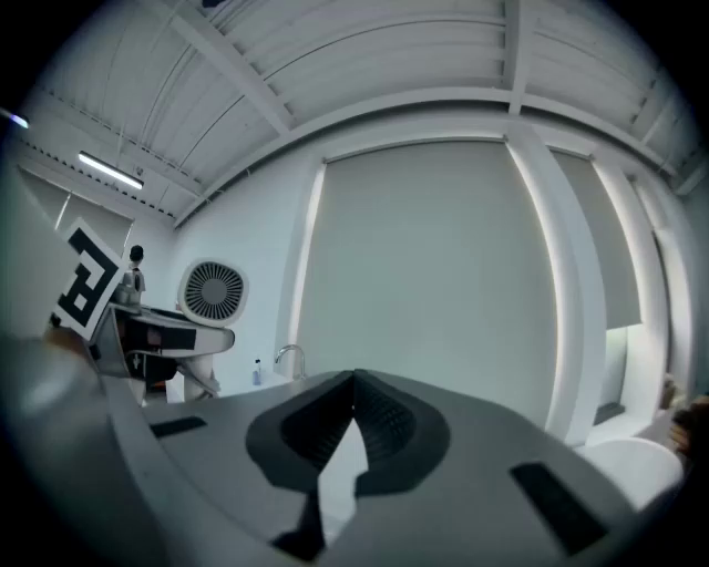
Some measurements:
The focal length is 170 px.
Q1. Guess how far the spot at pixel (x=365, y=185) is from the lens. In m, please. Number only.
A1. 1.063

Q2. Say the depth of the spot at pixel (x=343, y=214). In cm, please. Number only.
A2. 106.5

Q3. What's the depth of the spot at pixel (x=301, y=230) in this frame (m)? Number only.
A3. 1.069

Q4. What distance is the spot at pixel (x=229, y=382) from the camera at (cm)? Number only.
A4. 89.6

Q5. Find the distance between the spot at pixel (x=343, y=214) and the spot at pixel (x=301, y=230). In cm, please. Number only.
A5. 30.3

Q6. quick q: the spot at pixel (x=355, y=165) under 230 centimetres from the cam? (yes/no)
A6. Yes.

